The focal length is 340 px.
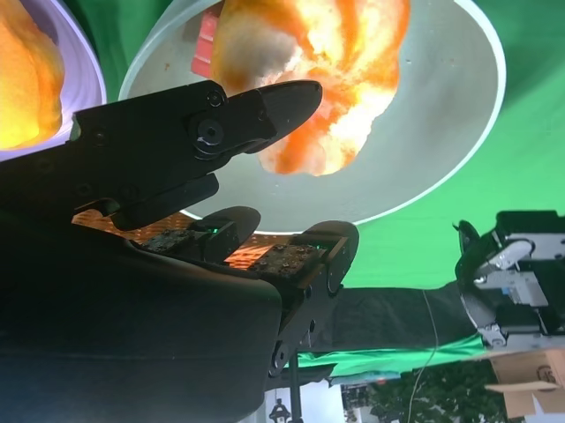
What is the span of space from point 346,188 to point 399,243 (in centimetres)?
31.7

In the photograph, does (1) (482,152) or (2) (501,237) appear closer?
(2) (501,237)

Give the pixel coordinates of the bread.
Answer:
(327, 70)

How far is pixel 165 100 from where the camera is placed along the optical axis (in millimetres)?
74

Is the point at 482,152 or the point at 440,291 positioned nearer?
the point at 482,152

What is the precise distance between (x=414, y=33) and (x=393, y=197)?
0.379 feet

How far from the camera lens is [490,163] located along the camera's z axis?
38.6cm

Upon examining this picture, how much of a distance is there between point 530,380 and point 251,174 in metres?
2.09

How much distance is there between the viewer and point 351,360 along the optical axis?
104.7cm

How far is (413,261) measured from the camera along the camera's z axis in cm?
63.7

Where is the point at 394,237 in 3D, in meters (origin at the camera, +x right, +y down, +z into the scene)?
(0.168, 0.042, 0.536)

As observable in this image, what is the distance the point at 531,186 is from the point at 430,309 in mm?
685

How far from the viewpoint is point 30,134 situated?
0.675ft

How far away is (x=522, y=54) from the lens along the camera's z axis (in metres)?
0.26

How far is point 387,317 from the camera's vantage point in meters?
0.98

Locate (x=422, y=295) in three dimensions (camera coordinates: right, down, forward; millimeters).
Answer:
(416, 262, 1049)

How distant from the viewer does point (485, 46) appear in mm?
172

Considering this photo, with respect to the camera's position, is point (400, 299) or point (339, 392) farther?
point (339, 392)
